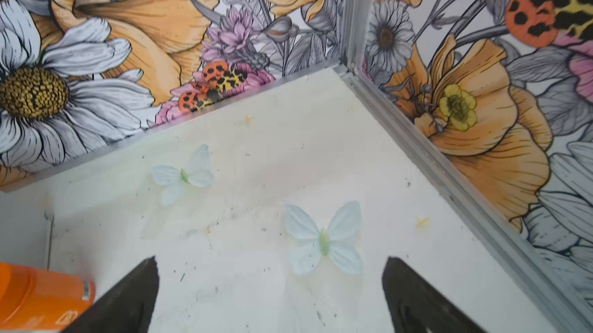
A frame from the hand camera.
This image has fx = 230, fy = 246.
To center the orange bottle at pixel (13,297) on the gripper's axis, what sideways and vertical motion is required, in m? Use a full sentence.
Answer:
The alignment correction needed for the orange bottle at pixel (13,297) in the gripper frame is 0.239 meters left and 0.131 meters down.
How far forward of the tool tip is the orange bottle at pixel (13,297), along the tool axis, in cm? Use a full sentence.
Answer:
Only counting the approach direction, the orange bottle at pixel (13,297) is forward of the fingertip plane by 7.0 centimeters.
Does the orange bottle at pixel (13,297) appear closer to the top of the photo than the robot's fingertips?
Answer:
No.
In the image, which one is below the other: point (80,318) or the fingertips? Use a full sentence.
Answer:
Point (80,318) appears below the fingertips in the image.
